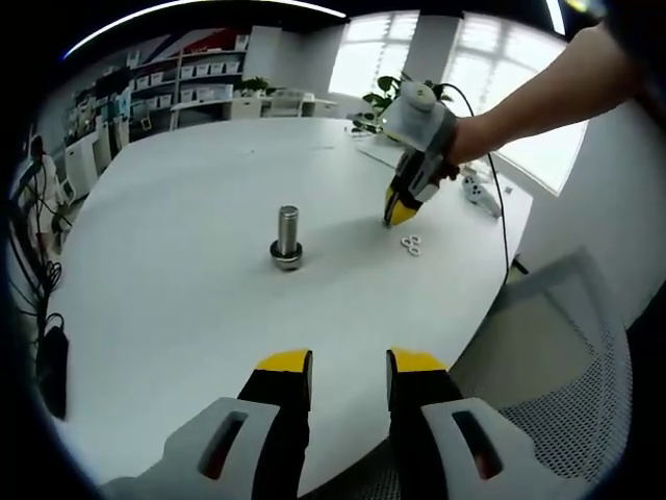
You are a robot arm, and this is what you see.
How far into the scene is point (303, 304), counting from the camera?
Somewhere near 20.9cm.
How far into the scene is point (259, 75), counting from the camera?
Somewhere near 351.9cm.
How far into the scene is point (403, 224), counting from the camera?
Somewhere near 36.2cm.
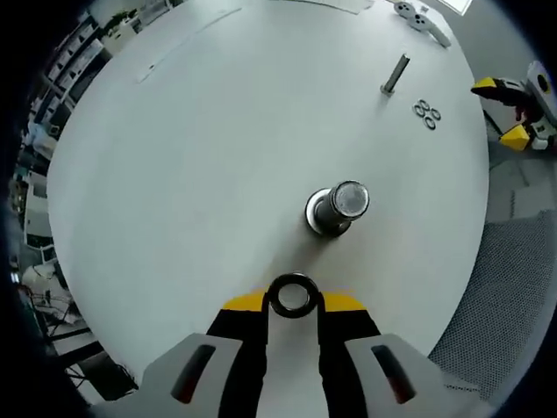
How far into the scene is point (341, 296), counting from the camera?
Somewhere near 8.7cm.
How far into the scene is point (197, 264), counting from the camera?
Somewhere near 15.1cm.
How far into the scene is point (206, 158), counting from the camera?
Somewhere near 16.5cm.
